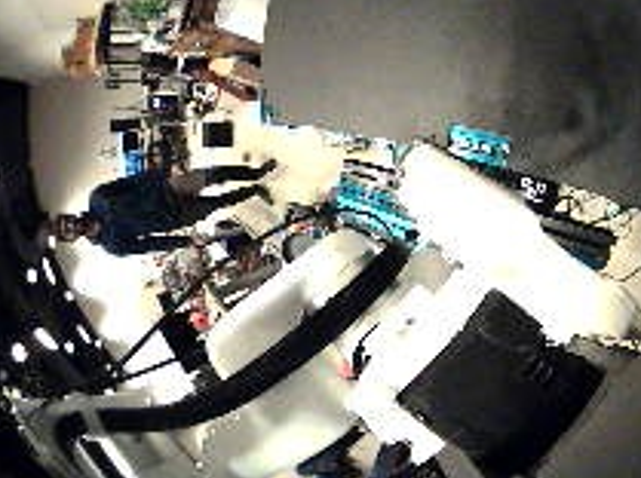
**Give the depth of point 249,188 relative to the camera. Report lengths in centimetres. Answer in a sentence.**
Along the camera's viewing axis, point 249,188 is 210.7 cm out.

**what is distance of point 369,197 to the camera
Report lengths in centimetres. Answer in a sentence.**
The z-distance from the camera to point 369,197 is 55.9 cm.

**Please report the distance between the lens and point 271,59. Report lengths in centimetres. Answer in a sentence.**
The z-distance from the camera to point 271,59 is 52.1 cm.

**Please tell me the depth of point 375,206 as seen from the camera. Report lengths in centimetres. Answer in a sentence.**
Along the camera's viewing axis, point 375,206 is 55.6 cm out.

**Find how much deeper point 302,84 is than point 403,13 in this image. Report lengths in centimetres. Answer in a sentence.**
Relative to point 403,13, point 302,84 is further back by 21.1 cm.

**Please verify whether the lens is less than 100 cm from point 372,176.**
Yep.

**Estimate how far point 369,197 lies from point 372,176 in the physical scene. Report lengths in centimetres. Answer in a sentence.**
A straight line from point 372,176 to point 369,197 would be 5.6 cm long.

